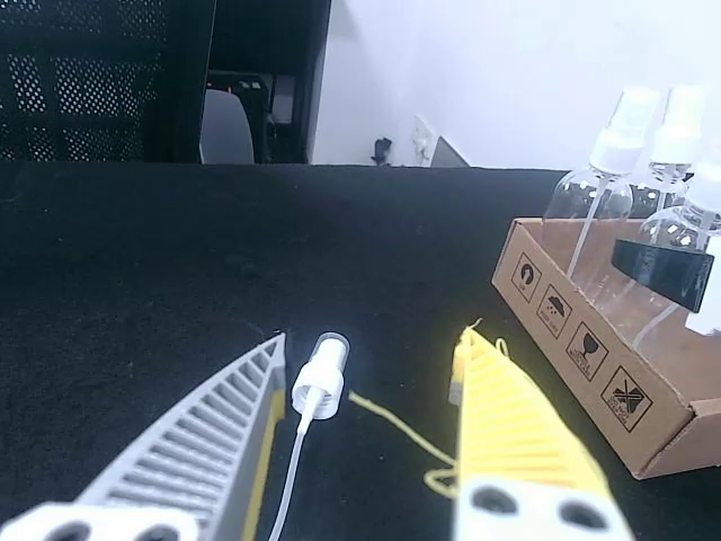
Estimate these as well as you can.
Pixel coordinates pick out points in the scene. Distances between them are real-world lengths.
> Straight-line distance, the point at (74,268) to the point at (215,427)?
27.3cm.
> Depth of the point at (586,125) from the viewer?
98.3cm.
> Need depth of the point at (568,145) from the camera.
102.9cm.
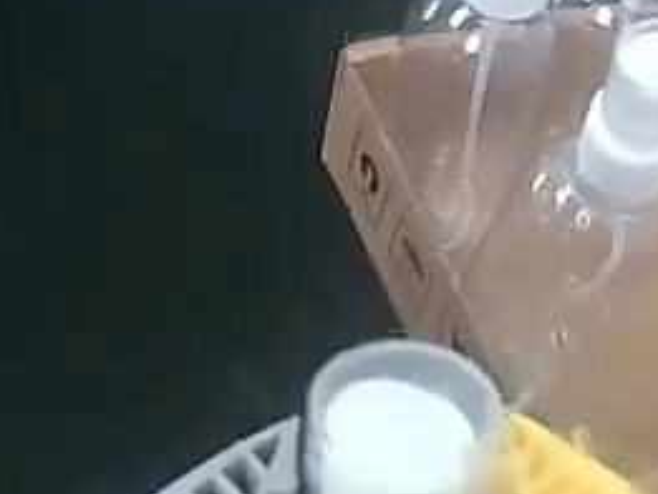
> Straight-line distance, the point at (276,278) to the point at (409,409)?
23.5cm.
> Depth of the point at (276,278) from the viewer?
35.7cm.
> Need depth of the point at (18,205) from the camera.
36.2cm.
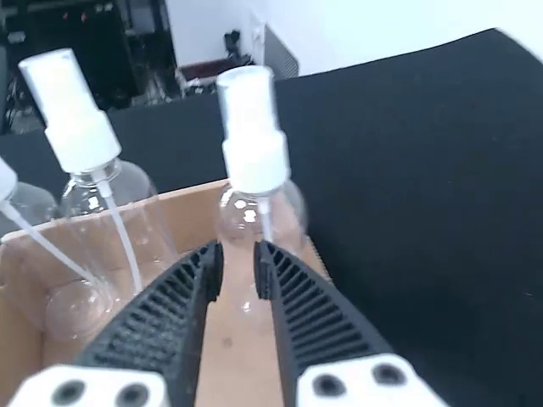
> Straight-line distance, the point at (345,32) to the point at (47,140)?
61.6cm.
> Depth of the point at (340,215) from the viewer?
27.5cm.
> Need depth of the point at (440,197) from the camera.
28.4cm.
